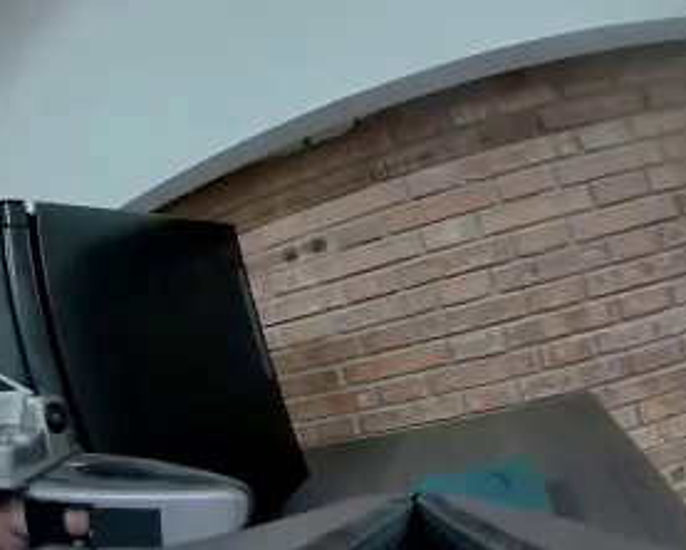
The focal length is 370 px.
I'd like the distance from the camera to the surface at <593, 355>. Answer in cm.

63.0 centimeters.

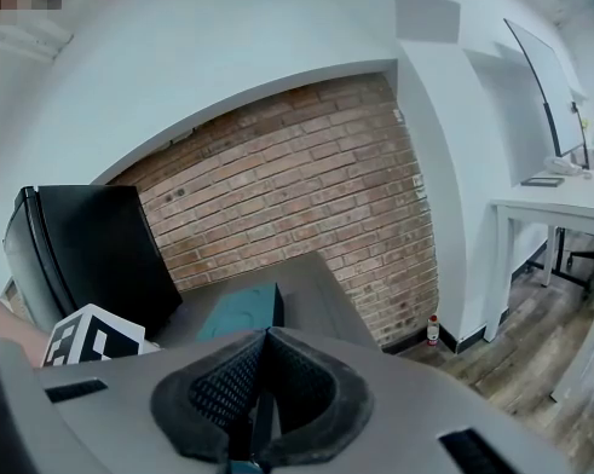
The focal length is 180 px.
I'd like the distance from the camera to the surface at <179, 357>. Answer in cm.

5.5 centimeters.

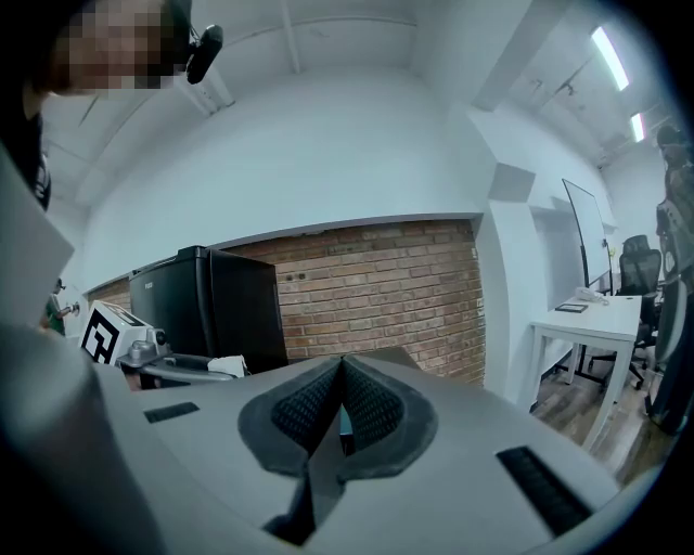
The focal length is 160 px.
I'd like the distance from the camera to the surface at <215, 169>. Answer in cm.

79.7 centimeters.

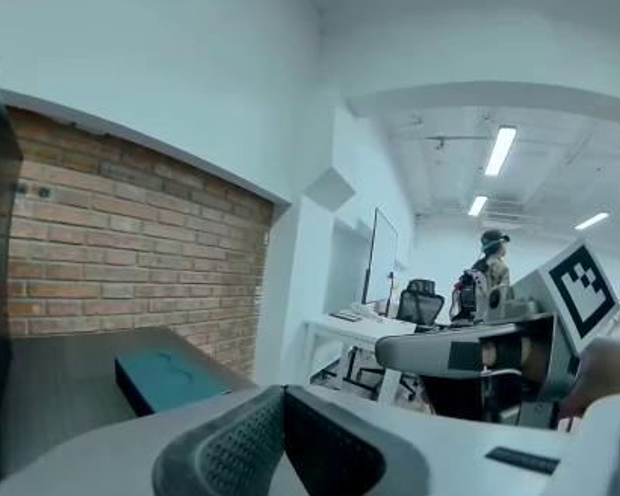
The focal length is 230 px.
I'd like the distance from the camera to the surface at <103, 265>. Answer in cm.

58.2 centimeters.

